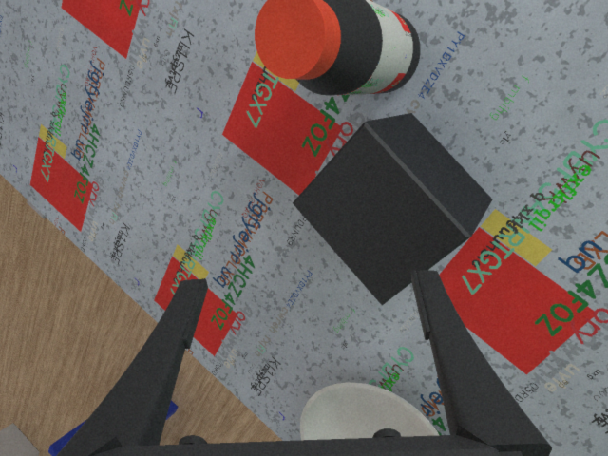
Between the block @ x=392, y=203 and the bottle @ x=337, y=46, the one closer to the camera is the bottle.
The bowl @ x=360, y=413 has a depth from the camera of 12.6 inches.
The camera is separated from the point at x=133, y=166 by 14.6 inches.
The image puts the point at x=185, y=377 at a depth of 75.7 inches.
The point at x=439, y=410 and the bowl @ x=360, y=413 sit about 2.3 inches from each other.
